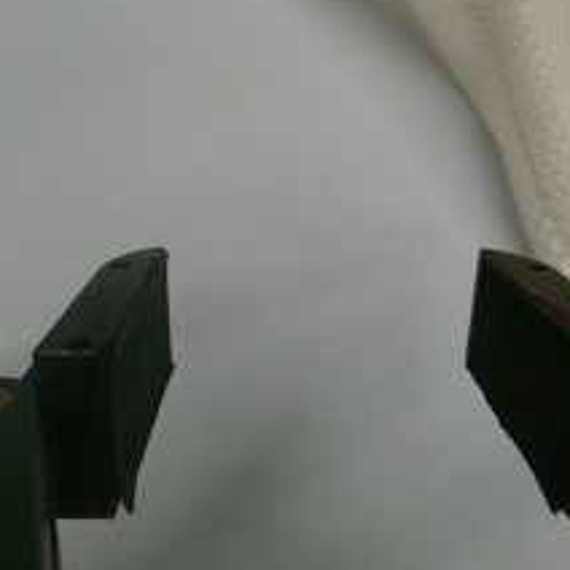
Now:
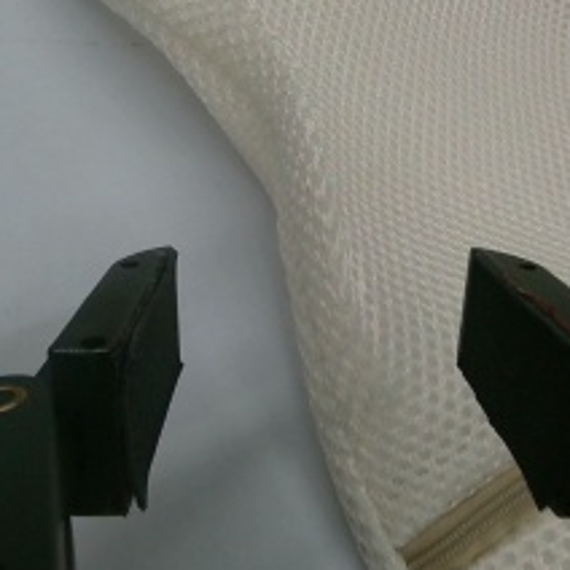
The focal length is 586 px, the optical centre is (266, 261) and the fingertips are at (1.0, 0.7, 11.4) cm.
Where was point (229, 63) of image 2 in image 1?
out of view
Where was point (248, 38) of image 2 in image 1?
out of view
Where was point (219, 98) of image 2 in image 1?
[436, 5]
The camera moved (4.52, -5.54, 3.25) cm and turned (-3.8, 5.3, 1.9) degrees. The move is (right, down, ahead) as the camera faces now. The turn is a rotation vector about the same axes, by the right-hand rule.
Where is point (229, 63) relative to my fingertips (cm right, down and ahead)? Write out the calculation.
Match in image 1: out of view, so can't triangulate
Depth ~ 15.4 cm
Right of the camera = (x - centre x) * depth / focal length = (229 - 266) * 15.4 / 586 = -1.0 cm
Down from the camera = (y - centre y) * depth / focal length = (63 - 261) * 15.4 / 586 = -5.2 cm
Offset = (right, down, depth) - fingertips = (-1.0, -5.2, 15.4) - (1.0, 0.7, 11.4) = (-2.0, -5.9, 4.0) cm
Between the fingers? no
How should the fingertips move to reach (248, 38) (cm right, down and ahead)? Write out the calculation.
Match in image 1: out of view, so can't triangulate
Depth ~ 15.1 cm
Right of the camera = (x - centre x) * depth / focal length = (248 - 266) * 15.1 / 586 = -0.5 cm
Down from the camera = (y - centre y) * depth / focal length = (38 - 261) * 15.1 / 586 = -5.7 cm
Offset = (right, down, depth) - fingertips = (-0.5, -5.7, 15.1) - (1.0, 0.7, 11.4) = (-1.5, -6.4, 3.7) cm
Between the fingers? no
